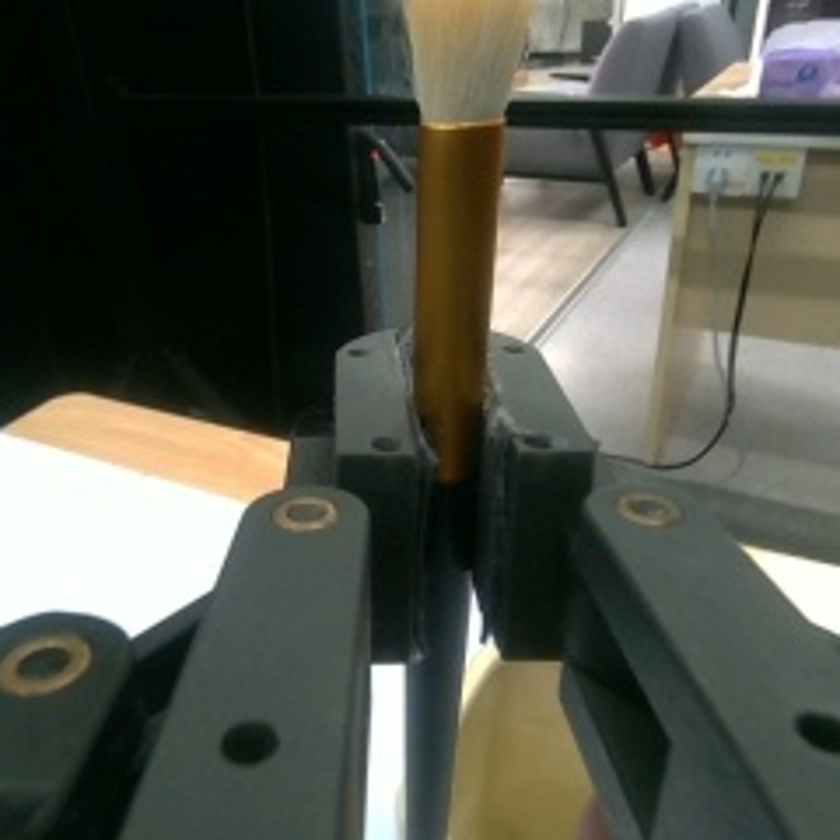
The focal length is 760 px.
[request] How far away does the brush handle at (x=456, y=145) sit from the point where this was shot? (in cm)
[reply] It's roughly 8.4 cm from the lens.
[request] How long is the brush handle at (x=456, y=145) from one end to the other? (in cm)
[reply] Looks like 4.4 cm.
